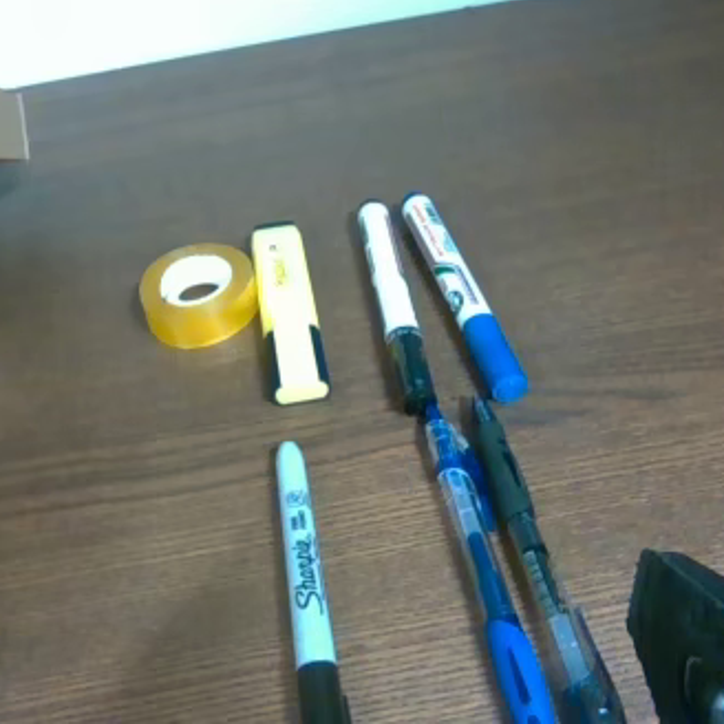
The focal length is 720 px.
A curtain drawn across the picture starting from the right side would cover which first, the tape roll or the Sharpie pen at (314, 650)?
the Sharpie pen

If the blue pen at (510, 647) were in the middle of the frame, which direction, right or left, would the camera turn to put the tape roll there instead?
left

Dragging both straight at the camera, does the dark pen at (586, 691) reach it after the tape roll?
no

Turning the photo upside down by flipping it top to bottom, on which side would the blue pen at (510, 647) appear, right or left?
right

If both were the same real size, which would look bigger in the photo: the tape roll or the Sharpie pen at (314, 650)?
the Sharpie pen

